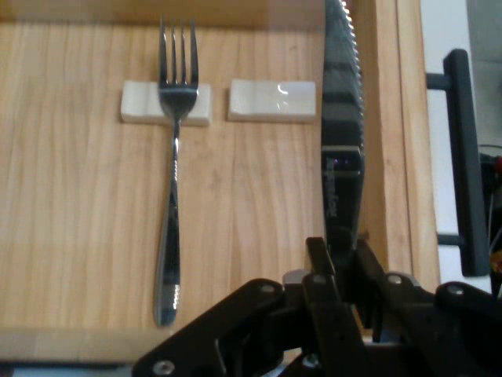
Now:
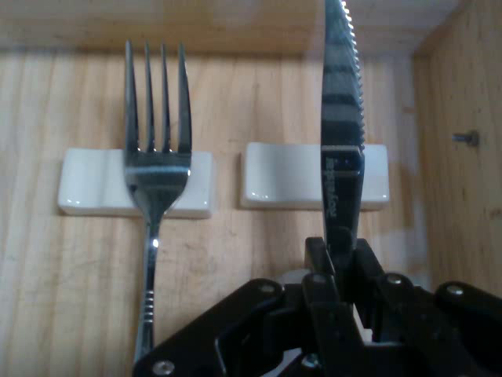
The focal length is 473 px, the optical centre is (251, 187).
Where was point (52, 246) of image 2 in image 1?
[115, 140]
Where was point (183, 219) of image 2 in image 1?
[193, 126]
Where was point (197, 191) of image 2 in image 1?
[201, 107]
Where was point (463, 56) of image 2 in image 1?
[359, 27]
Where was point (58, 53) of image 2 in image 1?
[115, 24]
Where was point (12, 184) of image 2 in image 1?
[90, 104]
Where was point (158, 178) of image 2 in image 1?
[179, 99]
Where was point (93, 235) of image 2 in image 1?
[140, 134]
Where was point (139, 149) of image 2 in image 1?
[167, 81]
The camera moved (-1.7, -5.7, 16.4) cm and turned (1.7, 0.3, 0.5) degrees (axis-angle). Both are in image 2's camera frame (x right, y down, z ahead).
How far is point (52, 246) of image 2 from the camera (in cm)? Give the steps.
Same point in image 1: (115, 140)
Lens distortion: small
With the camera's turn undone = (115, 140) rotated by (-1.7, -0.3, -0.5) degrees = (112, 155)
Disparity in y = 155 − 246 = -91 px
Pixels from centre = 155 − 187 = -32 px
Depth = (focal length × move down − pixels from centre × move ahead) / disparity = (473 × (-5.7) − (-32) × 16.4) / (-91) = (-2696.1 − (-524.8)) / (-91) = -2171.3 / (-91) = 23.9 cm
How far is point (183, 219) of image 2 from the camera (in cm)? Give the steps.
Same point in image 1: (193, 126)
Lens distortion: small
With the camera's turn undone = (193, 126) rotated by (-1.7, -0.3, -0.5) degrees = (190, 141)
Disparity in y = 141 − 219 = -78 px
Pixels from centre = 141 − 187 = -46 px
Depth = (focal length × move down − pixels from centre × move ahead) / disparity = (473 × (-5.7) − (-46) × 16.4) / (-78) = (-2696.1 − (-754.4)) / (-78) = -1941.7 / (-78) = 24.9 cm
